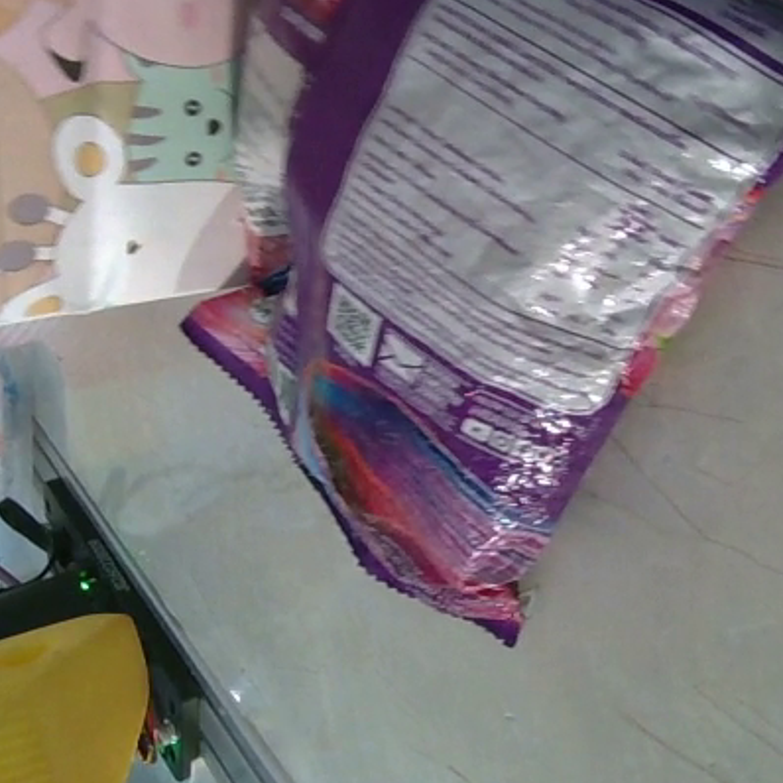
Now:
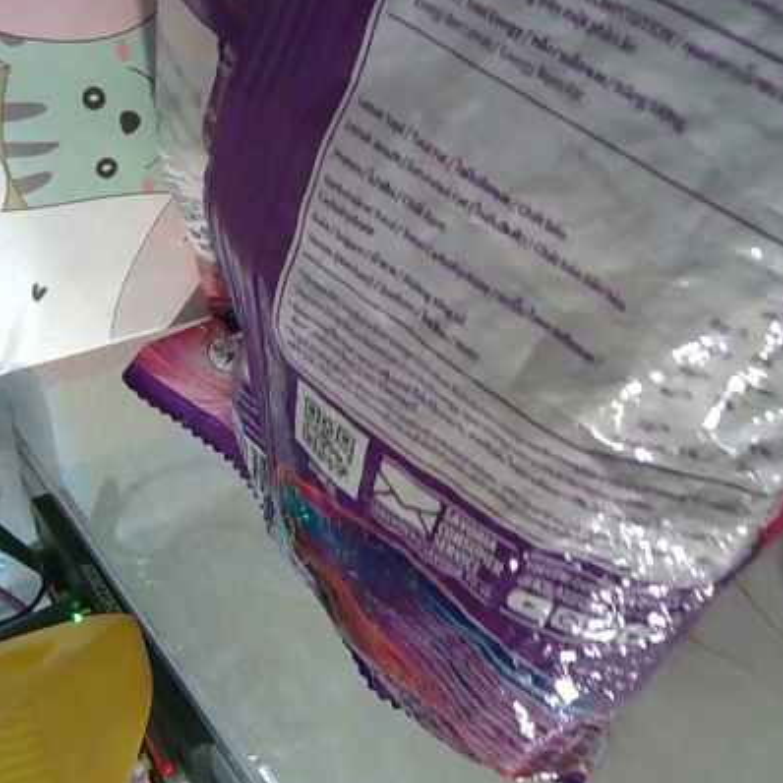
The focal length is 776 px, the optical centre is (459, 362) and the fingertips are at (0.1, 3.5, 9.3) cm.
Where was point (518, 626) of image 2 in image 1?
[469, 447]
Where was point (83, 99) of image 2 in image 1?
[185, 108]
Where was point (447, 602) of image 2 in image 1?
[423, 436]
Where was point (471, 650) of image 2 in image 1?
[437, 472]
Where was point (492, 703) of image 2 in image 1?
[450, 515]
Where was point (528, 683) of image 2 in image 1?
[475, 495]
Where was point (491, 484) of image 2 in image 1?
[455, 340]
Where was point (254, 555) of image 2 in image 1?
[263, 497]
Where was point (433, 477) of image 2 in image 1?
[419, 340]
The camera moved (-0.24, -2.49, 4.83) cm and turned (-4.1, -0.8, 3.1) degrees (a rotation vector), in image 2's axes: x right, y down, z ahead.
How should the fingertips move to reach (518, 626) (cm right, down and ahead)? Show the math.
Match in image 1: (469, 447)
Lens distortion: small
With the camera's turn undone = (469, 447) rotated by (4.1, 0.8, -3.1) degrees = (483, 390)
Parallax in y = 390 − 626 = -236 px
Pixels from centre = 390 − 362 = 28 px
Depth = (focal length × move down − pixels from centre × move ahead) / parallax = (776 × (-2.49) − 28 × 4.83) / (-236) = (-1932.24 − 135.24) / (-236) = -2067.48 / (-236) = 8.8 cm
Right of the camera = (x − centre x) × depth / focal length = (518 − 459) × 8.8 / 776 = 0.7 cm
Down from the camera = (y − centre y) × depth / focal length = (626 − 362) × 8.8 / 776 = 3.0 cm
From the fingertips = (right, down, depth) − fingertips = (0.7, 3.0, 8.8) − (0.1, 3.5, 9.3) = (0.6, -0.5, -0.5) cm
Is that point where the fingertips would close? yes
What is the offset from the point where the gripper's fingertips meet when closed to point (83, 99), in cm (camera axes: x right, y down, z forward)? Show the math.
Match in image 1: (185, 108)
Lens distortion: small
With the camera's turn undone = (185, 108) rotated by (4.1, 0.8, -3.1) degrees = (175, 62)
Parallax in x = 175 − 83 = 92 px
Pixels from centre = 175 − 459 = -284 px
Depth = (focal length × move right − pixels from centre × move ahead) / parallax = (776 × (-0.24) − (-284) × 4.83) / 92 = (-186.24 − (-1371.72)) / 92 = 1185.48 / 92 = 12.9 cm
Right of the camera = (x − centre x) × depth / focal length = (83 − 459) × 12.9 / 776 = -6.3 cm
Down from the camera = (y − centre y) × depth / focal length = (99 − 362) × 12.9 / 776 = -4.4 cm
From the fingertips = (right, down, depth) − fingertips = (-6.3, -4.4, 12.9) − (0.1, 3.5, 9.3) = (-6.4, -7.9, 3.6) cm
Is that point where the fingertips would close? no
